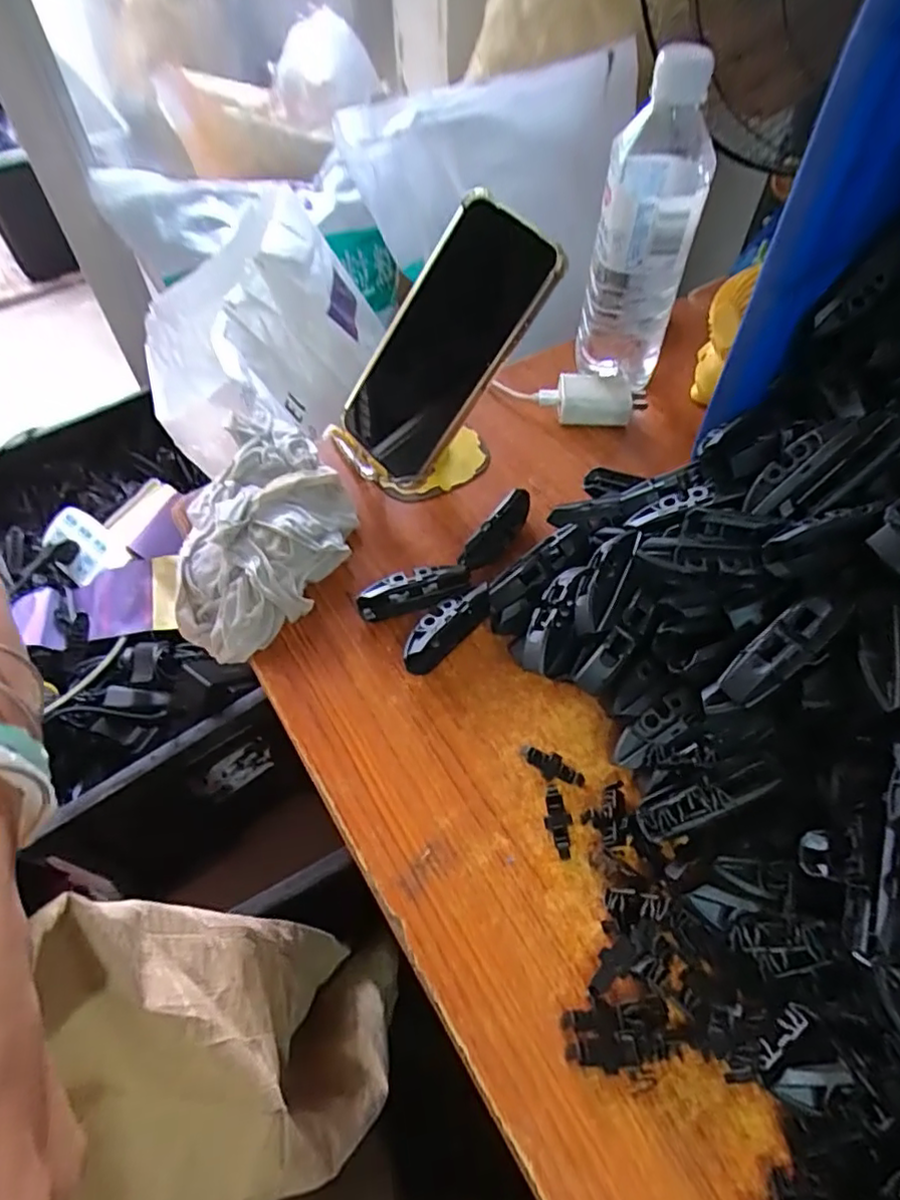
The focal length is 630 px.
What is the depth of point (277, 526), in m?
0.397
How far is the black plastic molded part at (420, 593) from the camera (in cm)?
39.0
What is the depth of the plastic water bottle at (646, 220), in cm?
45.3
